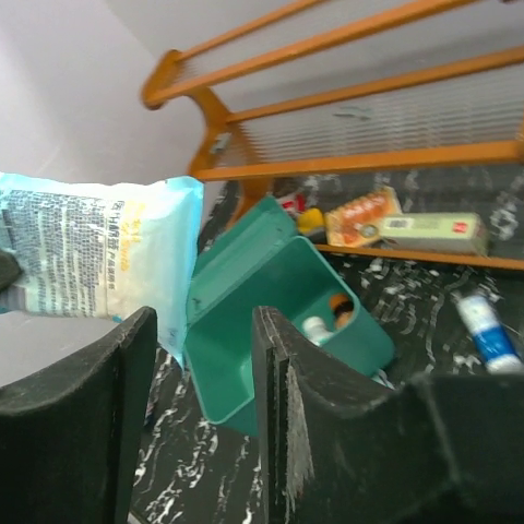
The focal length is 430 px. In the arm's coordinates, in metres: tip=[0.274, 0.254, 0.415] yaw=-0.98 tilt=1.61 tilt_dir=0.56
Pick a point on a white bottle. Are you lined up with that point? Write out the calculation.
White bottle: pixel (314, 326)
Going straight down, the gripper lands at: (492, 513)
Error right in the image ~ -0.115 m
Error up in the image ~ 0.227 m
Image right, in the arm's axes = (cos(yaw), sin(yaw)) = (cos(-0.98), sin(-0.98)) = (0.557, -0.830)
Image up, in the arm's axes = (-sin(yaw), cos(yaw)) = (0.830, 0.557)
Move = error right * image right + error up * image up = -0.115 * (0.557, -0.830) + 0.227 * (0.830, 0.557) = (0.124, 0.222) m
New position = tip + move = (0.274, 0.254) + (0.124, 0.222) = (0.398, 0.476) m
Distance to move = sqrt(0.124**2 + 0.222**2) = 0.254 m
Lined up (within 0.02 m)? 0.254 >= 0.02, so no
